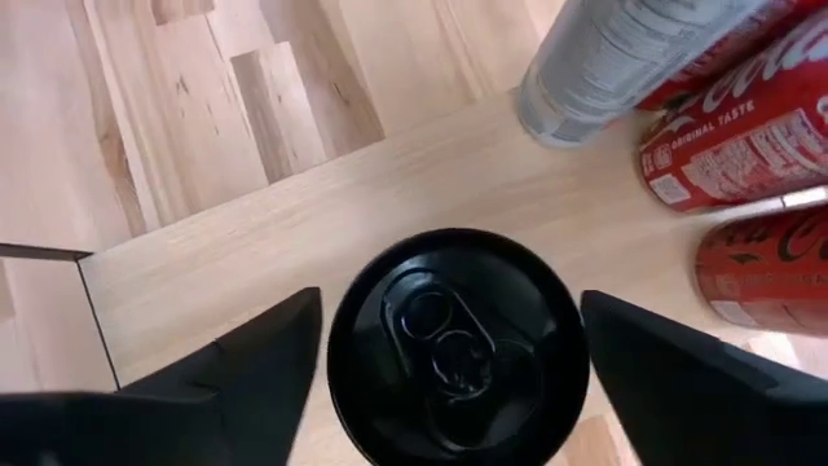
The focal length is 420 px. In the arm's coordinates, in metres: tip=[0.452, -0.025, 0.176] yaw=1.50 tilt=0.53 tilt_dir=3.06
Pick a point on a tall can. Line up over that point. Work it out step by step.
Tall can: pixel (763, 254)
Spot straight below the gripper: (436, 305)
Offset right in the image ~ 0.151 m
Offset up in the image ~ 0.023 m
Image right, in the arm's axes = (cos(yaw), sin(yaw)) = (cos(1.50), sin(1.50)) = (0.071, 0.997)
Image up, in the arm's axes = (-sin(yaw), cos(yaw)) = (-0.997, 0.071)
Move = offset right * image right + offset up * image up = 0.151 * (0.071, 0.997) + 0.023 * (-0.997, 0.071) = (-0.012, 0.152) m
Target = tip + move = (0.452, -0.025) + (-0.012, 0.152) = (0.440, 0.127) m
Distance to move = sqrt((-0.012)**2 + 0.152**2) = 0.152 m
Lined up to begin with (within 0.02 m)? 0.152 >= 0.02, so no
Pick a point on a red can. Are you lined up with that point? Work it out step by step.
Red can: pixel (734, 150)
Spot straight below the gripper: (436, 305)
Offset right in the image ~ 0.126 m
Offset up in the image ~ 0.066 m
Image right, in the arm's axes = (cos(yaw), sin(yaw)) = (cos(1.50), sin(1.50)) = (0.071, 0.997)
Image up, in the arm's axes = (-sin(yaw), cos(yaw)) = (-0.997, 0.071)
Move = offset right * image right + offset up * image up = 0.126 * (0.071, 0.997) + 0.066 * (-0.997, 0.071) = (-0.057, 0.130) m
Target = tip + move = (0.452, -0.025) + (-0.057, 0.130) = (0.395, 0.105) m
Distance to move = sqrt((-0.057)**2 + 0.130**2) = 0.142 m
Lined up (within 0.02 m)? 0.142 >= 0.02, so no
